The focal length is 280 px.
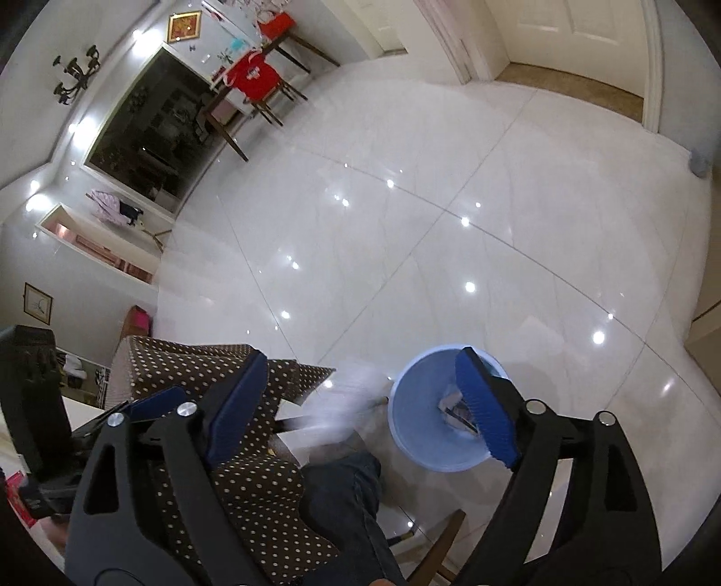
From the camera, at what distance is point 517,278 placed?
0.75 m

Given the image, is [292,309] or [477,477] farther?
[292,309]

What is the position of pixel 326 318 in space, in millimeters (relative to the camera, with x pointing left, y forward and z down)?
(138, 1122, 148)

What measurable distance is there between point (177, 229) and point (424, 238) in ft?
13.08

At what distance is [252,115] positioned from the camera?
3.52 m

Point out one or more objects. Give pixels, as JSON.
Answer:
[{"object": "wooden chair leg", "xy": [439, 542]}]

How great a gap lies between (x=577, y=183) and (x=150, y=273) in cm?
499.2

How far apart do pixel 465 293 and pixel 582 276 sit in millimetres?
386

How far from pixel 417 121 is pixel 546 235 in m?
0.95

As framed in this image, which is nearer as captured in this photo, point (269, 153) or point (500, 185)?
point (500, 185)

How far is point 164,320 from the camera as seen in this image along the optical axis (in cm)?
247.8

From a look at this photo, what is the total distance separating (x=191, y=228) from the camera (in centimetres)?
298.0

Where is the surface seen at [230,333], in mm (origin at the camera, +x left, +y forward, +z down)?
(783, 1521, 308)

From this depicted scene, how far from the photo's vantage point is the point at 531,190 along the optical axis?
2.670 feet

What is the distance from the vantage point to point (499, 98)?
1042 mm

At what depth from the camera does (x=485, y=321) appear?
0.76 metres

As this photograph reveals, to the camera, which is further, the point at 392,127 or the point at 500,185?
the point at 392,127

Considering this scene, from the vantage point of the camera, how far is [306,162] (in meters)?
1.79
